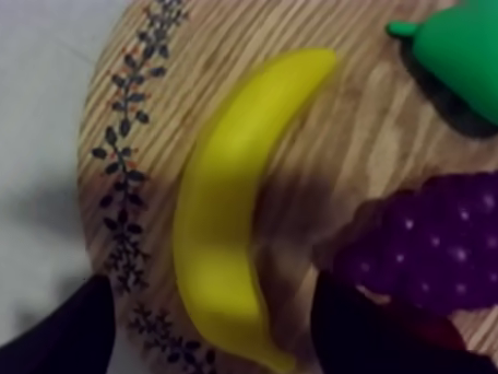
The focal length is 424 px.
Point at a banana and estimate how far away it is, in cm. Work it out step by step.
Position in the image: (245, 197)
Edge pixels: (226, 351), (264, 62)
Size in pixels = √((264 - 226)² + (351 - 62)²) = 291 px
True size ≈ 13.3 cm
Distance = focal length · true size / size in pixels = 424 · 13.3 / 291 = 19.4 cm
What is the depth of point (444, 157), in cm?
19.9
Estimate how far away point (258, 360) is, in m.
0.19
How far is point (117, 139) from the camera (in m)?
0.20
